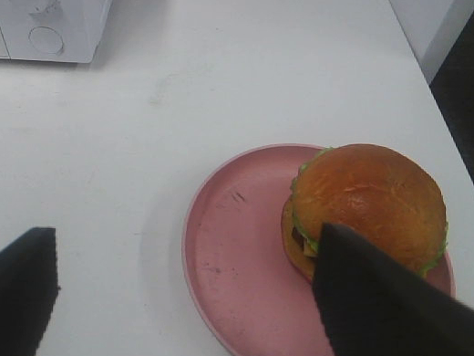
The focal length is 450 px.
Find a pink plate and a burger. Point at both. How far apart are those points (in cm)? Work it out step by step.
Pink plate: at (237, 258), depth ≈ 36.9 cm
Burger: at (368, 197), depth ≈ 28.5 cm
Offset across the image ≈ 9.4 cm
Depth offset = 36.9 - 28.5 = 8.4 cm
Straight-line distance = √(offset across the image² + depth offset²) = √(9.4² + 8.4²) = 12.6 cm
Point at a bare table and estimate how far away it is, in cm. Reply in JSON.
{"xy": [78, 168], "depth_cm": 43.9}
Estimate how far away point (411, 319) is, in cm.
7.7
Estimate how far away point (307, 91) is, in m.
0.520
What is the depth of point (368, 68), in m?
0.550
